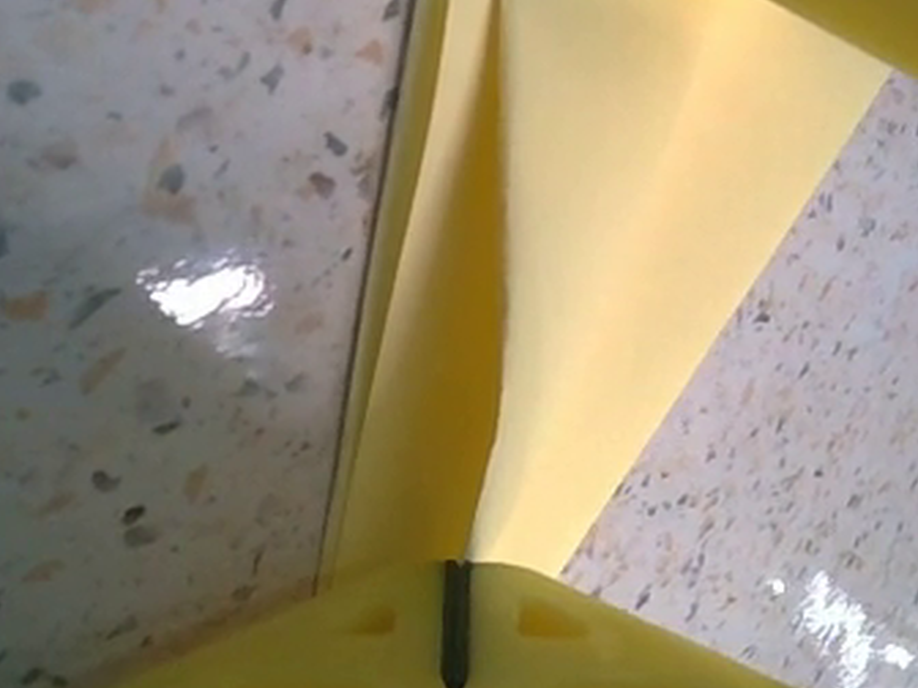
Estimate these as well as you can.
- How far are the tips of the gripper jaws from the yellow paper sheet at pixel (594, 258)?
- 0.036 m
